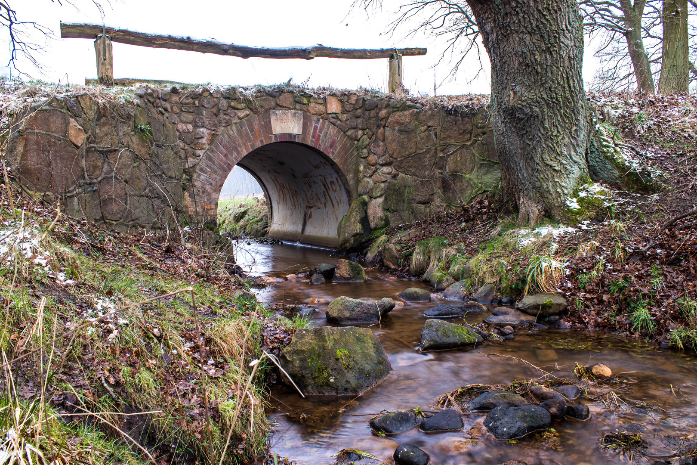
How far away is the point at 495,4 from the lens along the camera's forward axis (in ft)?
16.6

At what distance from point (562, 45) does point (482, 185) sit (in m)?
2.68

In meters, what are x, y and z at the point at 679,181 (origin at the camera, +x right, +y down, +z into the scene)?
(4.06, -0.63, 5.39)

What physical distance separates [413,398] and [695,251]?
3.06 meters

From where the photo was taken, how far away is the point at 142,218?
231 inches

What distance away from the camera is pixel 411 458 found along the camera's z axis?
218cm

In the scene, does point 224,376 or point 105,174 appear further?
point 105,174

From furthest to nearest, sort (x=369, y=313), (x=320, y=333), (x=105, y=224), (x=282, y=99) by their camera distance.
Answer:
(x=282, y=99) → (x=105, y=224) → (x=369, y=313) → (x=320, y=333)

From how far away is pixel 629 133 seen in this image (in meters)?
6.45

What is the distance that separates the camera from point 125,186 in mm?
5711

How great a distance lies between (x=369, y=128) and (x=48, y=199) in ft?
16.7

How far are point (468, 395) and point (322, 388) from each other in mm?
975

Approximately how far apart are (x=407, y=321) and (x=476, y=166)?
13.2 ft

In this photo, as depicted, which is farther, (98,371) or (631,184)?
(631,184)

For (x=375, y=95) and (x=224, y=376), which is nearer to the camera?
(x=224, y=376)

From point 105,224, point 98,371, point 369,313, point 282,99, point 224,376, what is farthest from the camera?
point 282,99

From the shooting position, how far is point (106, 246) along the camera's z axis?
13.7 feet

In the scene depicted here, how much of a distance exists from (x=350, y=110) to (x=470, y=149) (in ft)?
7.35

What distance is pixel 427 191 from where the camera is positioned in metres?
7.90

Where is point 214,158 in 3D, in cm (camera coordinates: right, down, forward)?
(-208, -115, 684)

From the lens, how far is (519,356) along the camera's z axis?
11.5 ft

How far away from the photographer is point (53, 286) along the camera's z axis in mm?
2754

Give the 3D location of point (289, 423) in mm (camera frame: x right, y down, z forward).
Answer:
(-353, 1138, 2615)
